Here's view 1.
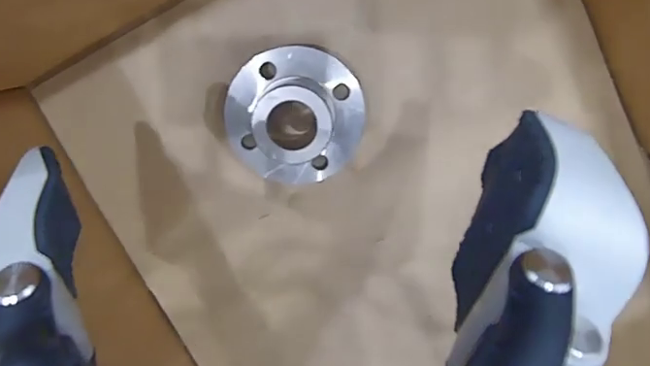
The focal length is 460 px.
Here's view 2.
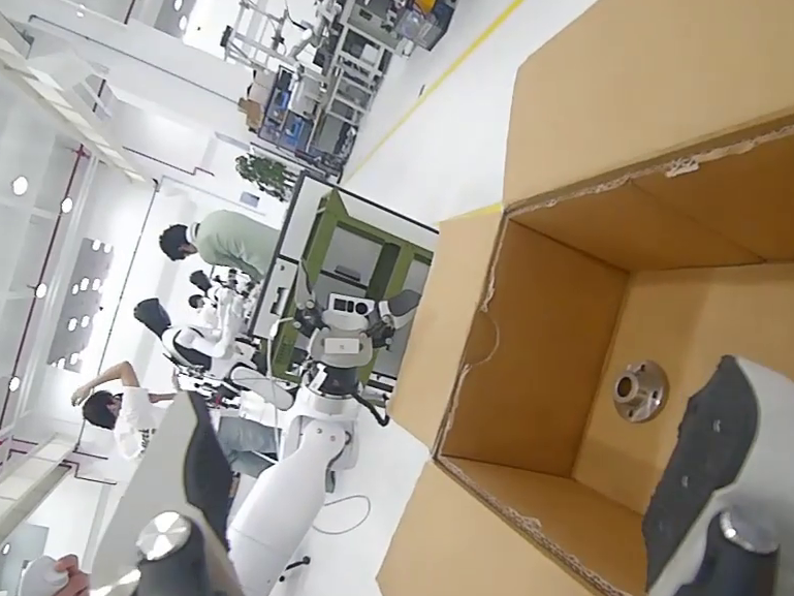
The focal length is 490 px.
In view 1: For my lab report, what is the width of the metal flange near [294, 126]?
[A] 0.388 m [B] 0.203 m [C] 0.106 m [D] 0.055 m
[D] 0.055 m

